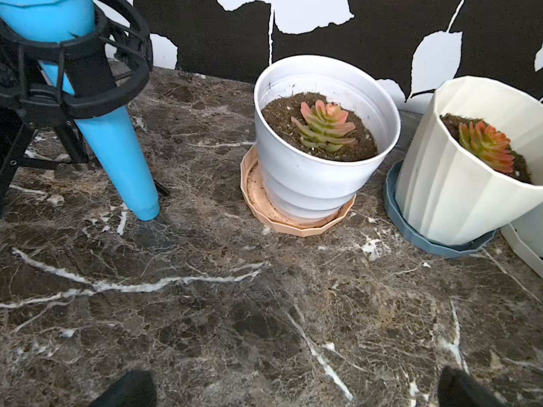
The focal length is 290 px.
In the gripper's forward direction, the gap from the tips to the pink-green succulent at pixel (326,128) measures 212 mm.
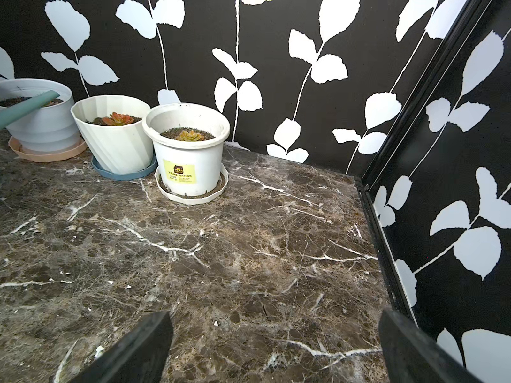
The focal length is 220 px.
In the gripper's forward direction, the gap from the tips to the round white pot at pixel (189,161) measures 345 mm.
